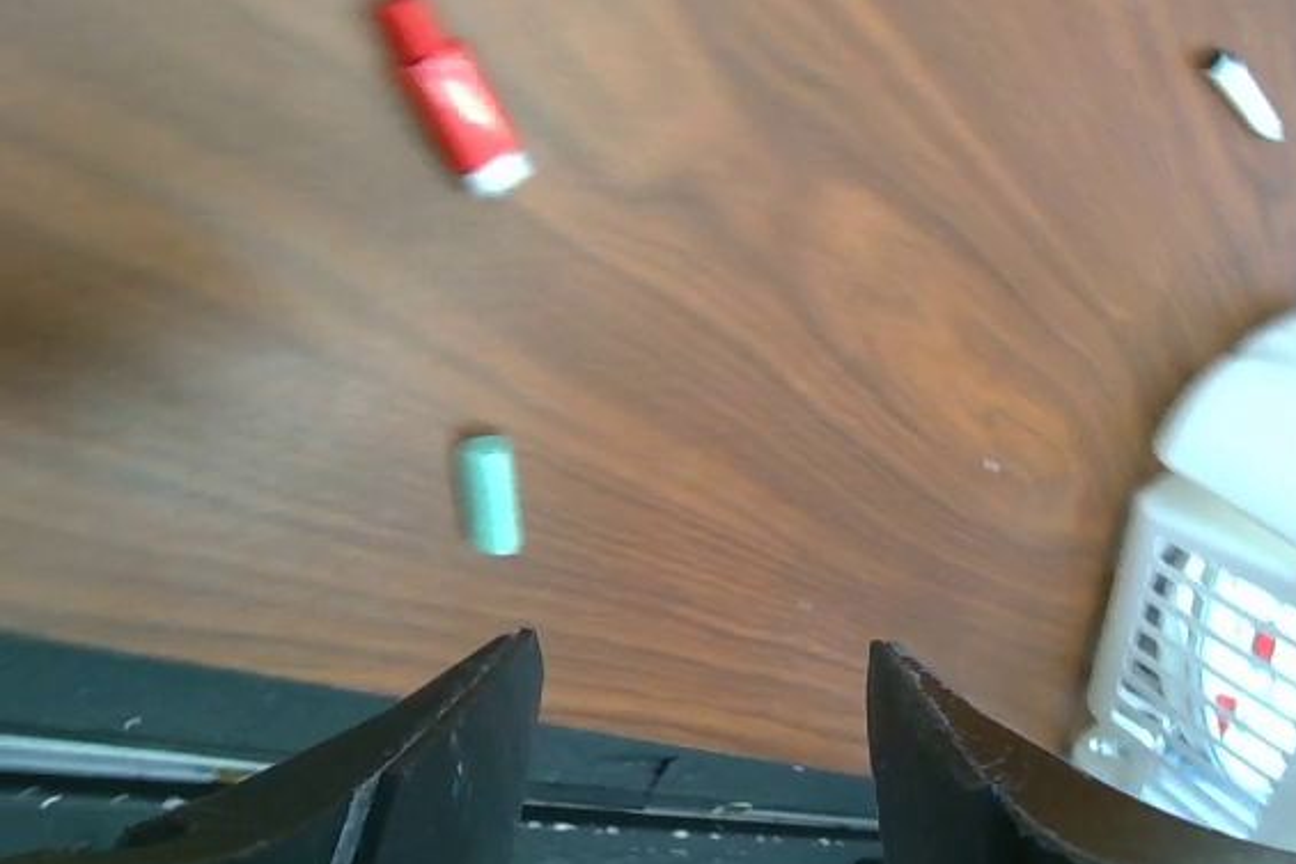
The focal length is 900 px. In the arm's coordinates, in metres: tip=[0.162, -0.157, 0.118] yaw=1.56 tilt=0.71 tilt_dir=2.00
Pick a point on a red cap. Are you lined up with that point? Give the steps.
Red cap: pixel (409, 21)
Spot straight below the gripper: (438, 427)
Offset right in the image: about 0.006 m, ignoring height (the point only appears left of the landing spot because of the viewpoint)
Offset up in the image: about 0.089 m
Image right, in the arm's axes = (cos(yaw), sin(yaw)) = (cos(1.56), sin(1.56)) = (0.011, 1.000)
Image up, in the arm's axes = (-sin(yaw), cos(yaw)) = (-1.000, 0.011)
Move = offset right * image right + offset up * image up = 0.006 * (0.011, 1.000) + 0.089 * (-1.000, 0.011) = (-0.089, 0.007) m
Goal = tip + move = (0.162, -0.157) + (-0.089, 0.007) = (0.073, -0.150) m
Length of the move = sqrt((-0.089)^2 + 0.007^2) = 0.089 m
Lined up (within 0.02 m)? 0.089 >= 0.02, so no
